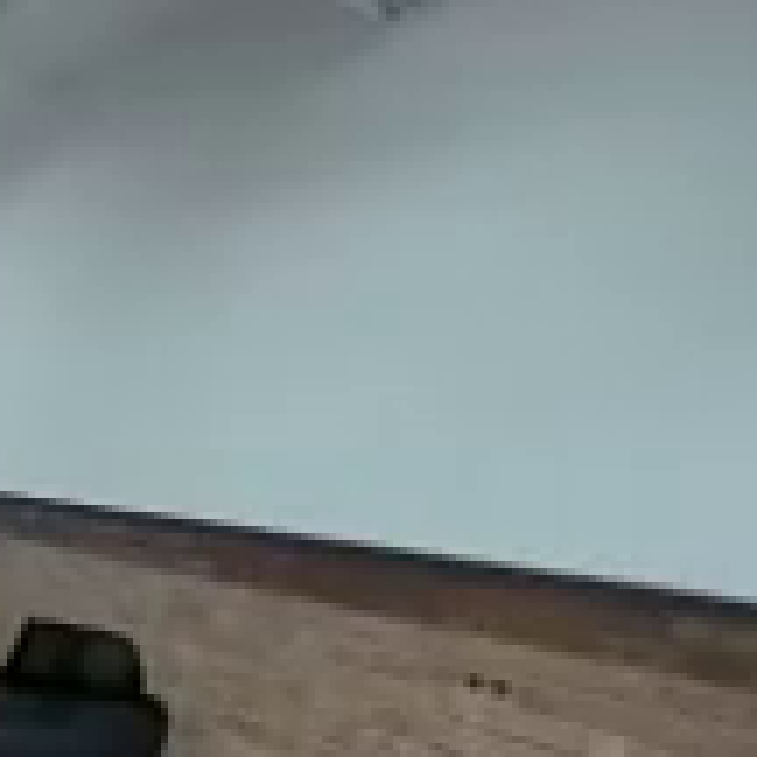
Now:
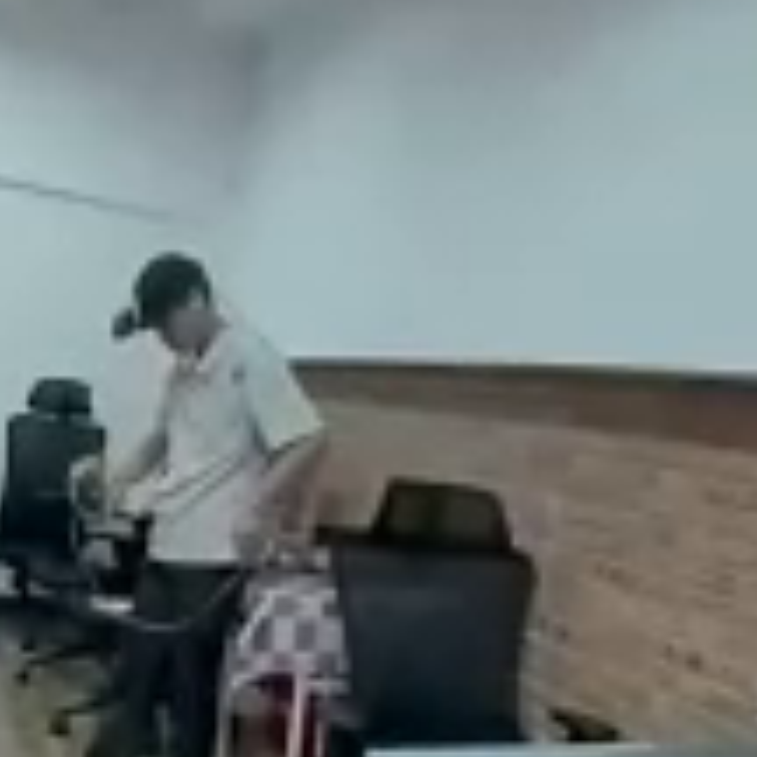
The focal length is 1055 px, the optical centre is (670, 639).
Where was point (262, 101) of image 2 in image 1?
out of view
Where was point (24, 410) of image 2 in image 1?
out of view
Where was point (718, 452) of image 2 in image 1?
[344, 613]
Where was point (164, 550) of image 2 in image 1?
out of view
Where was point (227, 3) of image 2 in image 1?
out of view
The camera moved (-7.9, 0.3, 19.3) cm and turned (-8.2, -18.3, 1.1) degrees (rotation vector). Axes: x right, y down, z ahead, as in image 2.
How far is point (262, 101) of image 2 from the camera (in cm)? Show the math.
Same point in image 1: out of view, so can't triangulate
Estimated depth ≈ 509.0 cm
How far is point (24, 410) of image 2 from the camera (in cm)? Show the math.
Same point in image 1: out of view, so can't triangulate
Estimated depth ≈ 508.5 cm
